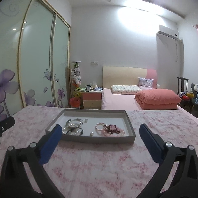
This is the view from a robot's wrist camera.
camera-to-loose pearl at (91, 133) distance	33 cm
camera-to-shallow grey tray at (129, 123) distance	37 cm
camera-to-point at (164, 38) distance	189 cm
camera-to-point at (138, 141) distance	29 cm
